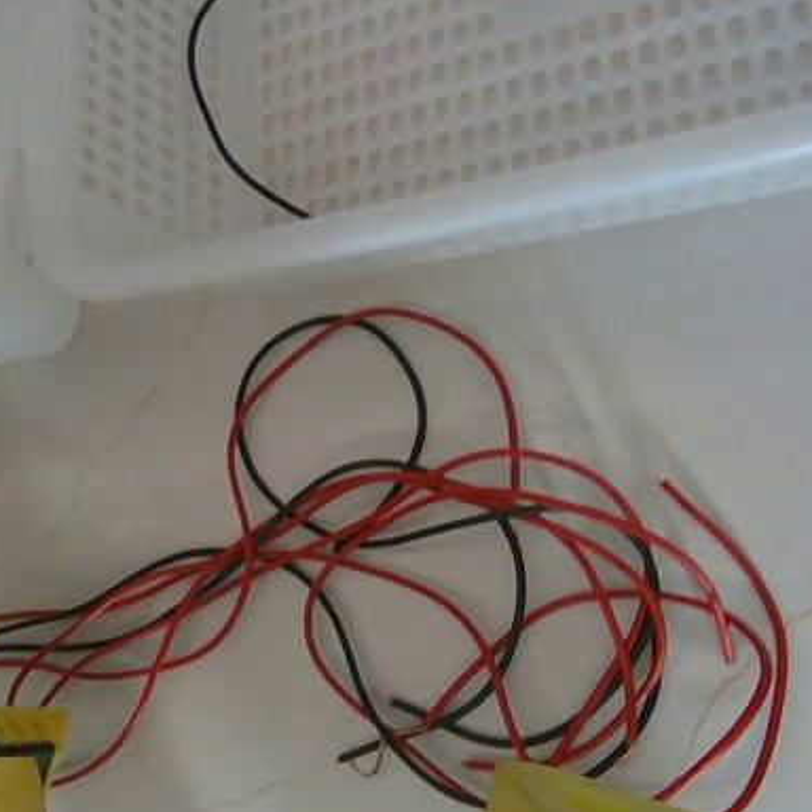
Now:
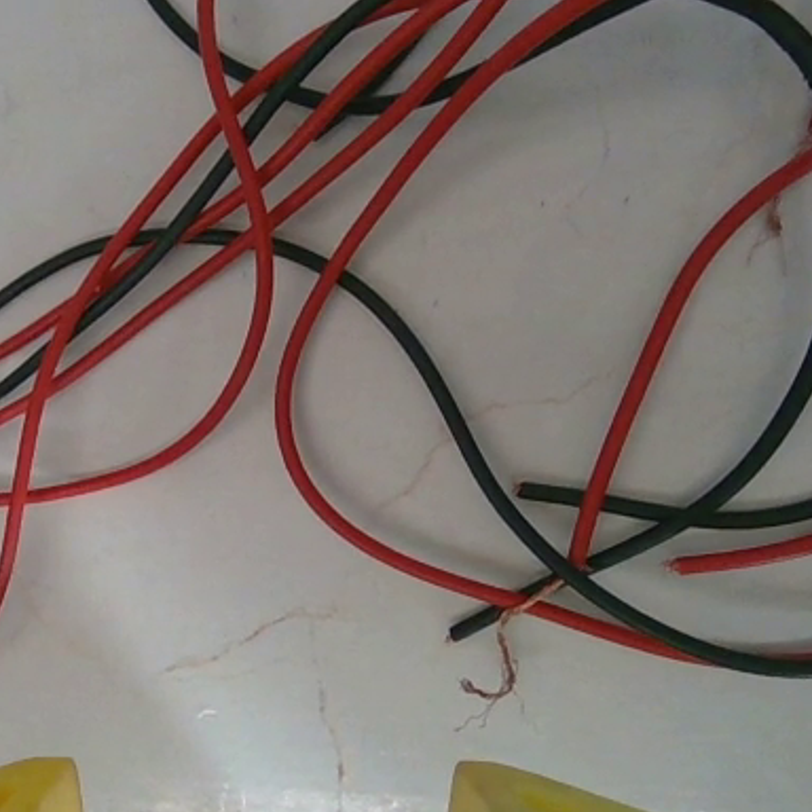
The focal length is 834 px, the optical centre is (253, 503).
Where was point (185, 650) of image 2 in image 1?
[217, 784]
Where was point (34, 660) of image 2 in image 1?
[134, 782]
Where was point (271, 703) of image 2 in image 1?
out of view
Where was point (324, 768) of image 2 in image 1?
out of view
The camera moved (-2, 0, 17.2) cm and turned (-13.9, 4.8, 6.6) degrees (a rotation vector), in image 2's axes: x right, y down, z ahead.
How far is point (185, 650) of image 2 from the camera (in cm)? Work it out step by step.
Same point in image 1: (217, 784)
Lens distortion: small
Without the rotation = (217, 784) rotated by (13.9, -4.8, -6.6) degrees = (170, 579)
Disparity in y = 579 − 650 = -71 px
Pixels from centre = 579 − 503 = 76 px
Depth = (focal length × move down − pixels from centre × move ahead) ÷ disparity = (834 × 0 − 76 × 17.2) ÷ (-71) = (0 − 1307.2) ÷ (-71) = -1307.2 ÷ (-71) = 18.4 cm
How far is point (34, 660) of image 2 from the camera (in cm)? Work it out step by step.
Same point in image 1: (134, 782)
Lens distortion: small
Without the rotation = (134, 782) rotated by (13.9, -4.8, -6.6) degrees = (90, 588)
Disparity in y = 588 − 660 = -72 px
Pixels from centre = 588 − 503 = 85 px
Depth = (focal length × move down − pixels from centre × move ahead) ÷ disparity = (834 × 0 − 85 × 17.2) ÷ (-72) = (0 − 1462) ÷ (-72) = -1462 ÷ (-72) = 20.3 cm
